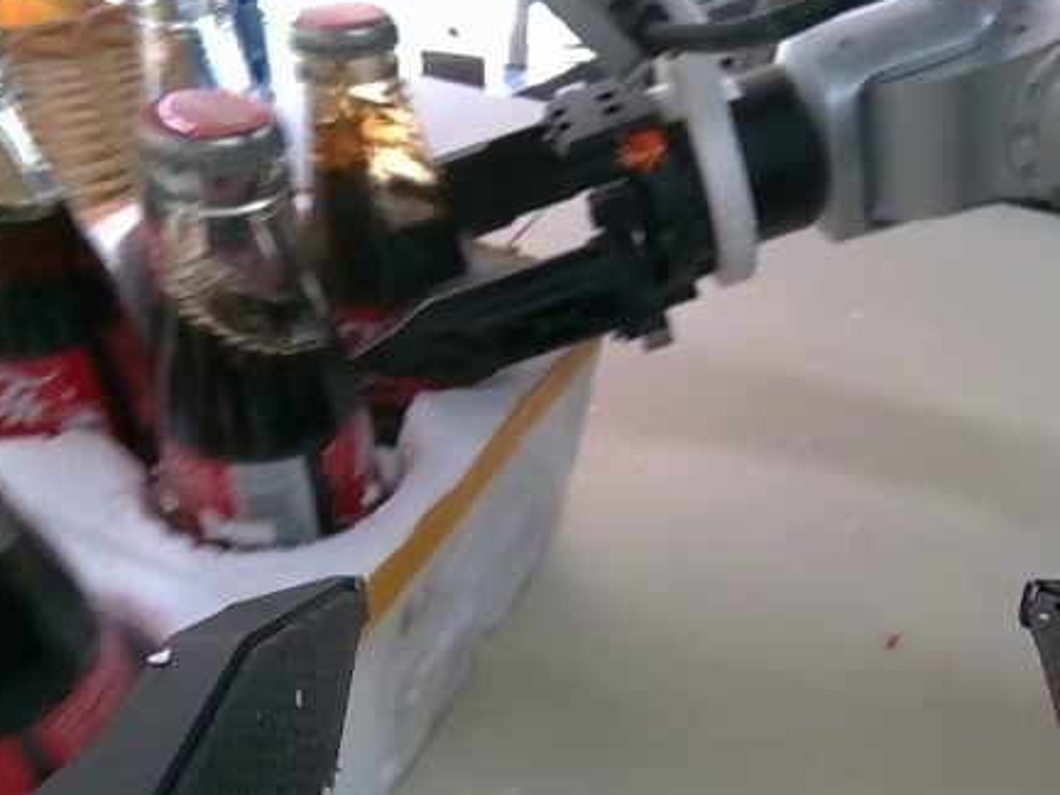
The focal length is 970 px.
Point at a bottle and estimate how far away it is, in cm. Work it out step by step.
Location: (263, 441)
Edge pixels: (251, 97), (274, 545)
Size in pixels = √((274 − 251)² + (545 − 97)²) = 449 px
Physical size ≈ 9.7 cm
Distance from the camera = focal length × physical size ÷ size in pixels = 970 × 9.7 ÷ 449 = 21.0 cm
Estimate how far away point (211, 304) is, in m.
0.20
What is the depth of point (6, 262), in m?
0.23
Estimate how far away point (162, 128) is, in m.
0.18
